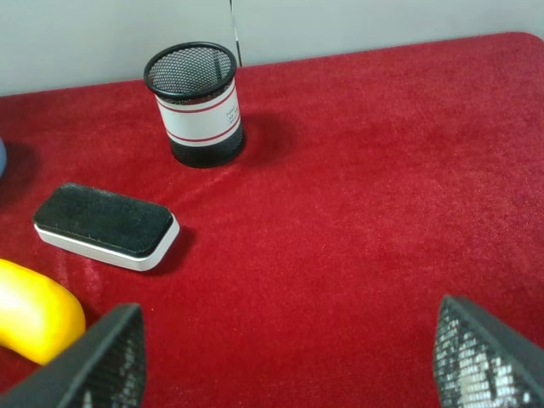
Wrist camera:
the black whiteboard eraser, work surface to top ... 0.032 meters.
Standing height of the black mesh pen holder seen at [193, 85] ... 0.097 meters.
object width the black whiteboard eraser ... 0.062 meters.
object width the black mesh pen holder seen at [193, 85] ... 0.076 meters.
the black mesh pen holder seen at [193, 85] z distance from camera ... 0.511 meters.
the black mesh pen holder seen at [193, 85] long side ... 0.122 meters.
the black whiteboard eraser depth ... 0.451 meters.
